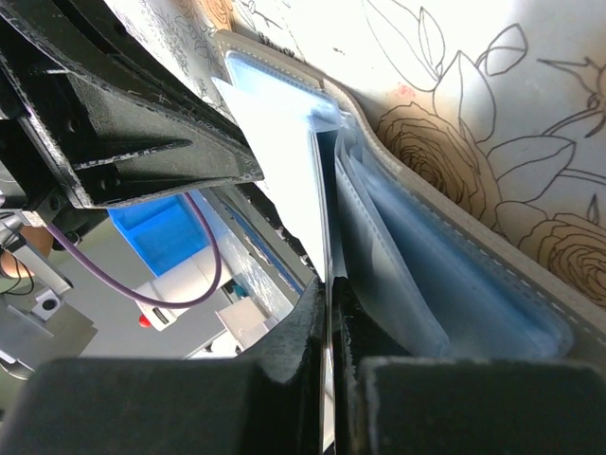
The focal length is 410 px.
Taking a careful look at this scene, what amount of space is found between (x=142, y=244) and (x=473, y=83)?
0.771m

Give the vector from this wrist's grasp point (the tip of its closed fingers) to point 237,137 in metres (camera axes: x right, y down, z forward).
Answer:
(-0.039, -0.060, 0.037)

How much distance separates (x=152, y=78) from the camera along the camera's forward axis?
175 millimetres

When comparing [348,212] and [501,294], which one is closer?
[501,294]

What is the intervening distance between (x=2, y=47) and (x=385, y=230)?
0.472 ft

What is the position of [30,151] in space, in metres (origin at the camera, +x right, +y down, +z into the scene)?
(-0.112, -0.031, 0.176)

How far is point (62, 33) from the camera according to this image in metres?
0.152

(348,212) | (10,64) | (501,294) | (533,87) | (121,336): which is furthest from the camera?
(121,336)

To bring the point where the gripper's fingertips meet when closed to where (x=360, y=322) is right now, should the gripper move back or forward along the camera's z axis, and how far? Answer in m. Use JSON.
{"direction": "back", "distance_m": 0.053}

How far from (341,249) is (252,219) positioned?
0.196 m

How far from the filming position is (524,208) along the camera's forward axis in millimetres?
80

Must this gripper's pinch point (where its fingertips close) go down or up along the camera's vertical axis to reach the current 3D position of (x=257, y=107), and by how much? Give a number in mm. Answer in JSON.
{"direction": "up", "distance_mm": 61}

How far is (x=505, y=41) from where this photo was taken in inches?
2.50

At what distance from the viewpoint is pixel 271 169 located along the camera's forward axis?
169 mm

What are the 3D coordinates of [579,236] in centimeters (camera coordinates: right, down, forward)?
(5.1, 0.2, 7.1)

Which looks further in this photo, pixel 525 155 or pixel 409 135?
pixel 409 135

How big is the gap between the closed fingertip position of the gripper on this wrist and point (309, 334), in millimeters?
60

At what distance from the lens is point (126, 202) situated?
0.639 ft

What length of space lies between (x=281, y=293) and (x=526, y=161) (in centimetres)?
32.5

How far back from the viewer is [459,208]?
91 millimetres

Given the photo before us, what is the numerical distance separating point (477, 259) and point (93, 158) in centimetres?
16.1

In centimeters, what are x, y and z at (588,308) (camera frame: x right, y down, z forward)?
(5.6, 1.6, 7.5)

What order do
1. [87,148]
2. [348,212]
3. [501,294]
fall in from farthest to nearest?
1. [87,148]
2. [348,212]
3. [501,294]

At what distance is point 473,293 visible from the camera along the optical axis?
0.302 ft

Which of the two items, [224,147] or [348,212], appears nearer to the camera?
[348,212]

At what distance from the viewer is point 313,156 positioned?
127 millimetres
